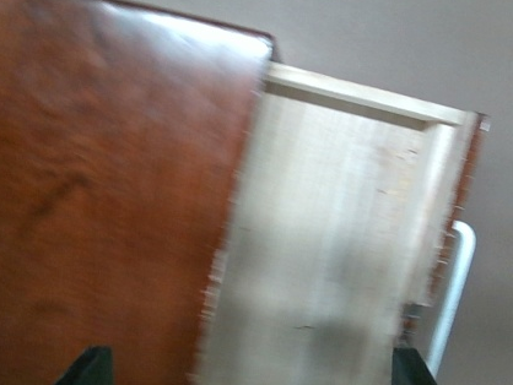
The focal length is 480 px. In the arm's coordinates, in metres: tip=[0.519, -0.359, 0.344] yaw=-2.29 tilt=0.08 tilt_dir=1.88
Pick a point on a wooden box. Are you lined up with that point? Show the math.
Wooden box: pixel (355, 173)
Spot straight below the gripper: (282, 216)
Offset right in the picture ~ 0.060 m
Offset up in the picture ~ 0.035 m
Picture right, in the arm's axes = (cos(yaw), sin(yaw)) = (cos(-2.29), sin(-2.29)) = (-0.659, -0.752)
Picture up, in the arm's axes = (-sin(yaw), cos(yaw)) = (0.752, -0.659)
Move = offset right * picture right + offset up * picture up = 0.060 * (-0.659, -0.752) + 0.035 * (0.752, -0.659) = (-0.013, -0.068) m
Target = tip + move = (0.519, -0.359) + (-0.013, -0.068) = (0.506, -0.427) m
Distance to move = sqrt((-0.013)**2 + (-0.068)**2) = 0.069 m
Lined up (within 0.02 m)? 0.069 >= 0.02, so no
